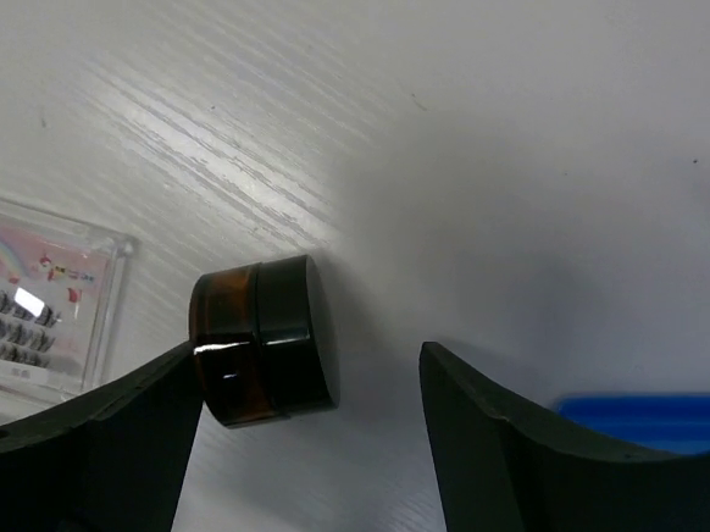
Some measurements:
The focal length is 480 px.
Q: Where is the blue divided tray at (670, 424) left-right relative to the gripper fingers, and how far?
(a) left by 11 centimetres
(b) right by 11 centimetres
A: (b)
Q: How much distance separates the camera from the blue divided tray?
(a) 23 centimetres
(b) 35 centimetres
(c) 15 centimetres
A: (c)
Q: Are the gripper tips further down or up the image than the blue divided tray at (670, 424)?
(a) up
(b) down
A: (a)
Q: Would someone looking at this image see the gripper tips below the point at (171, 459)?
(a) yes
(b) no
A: (b)
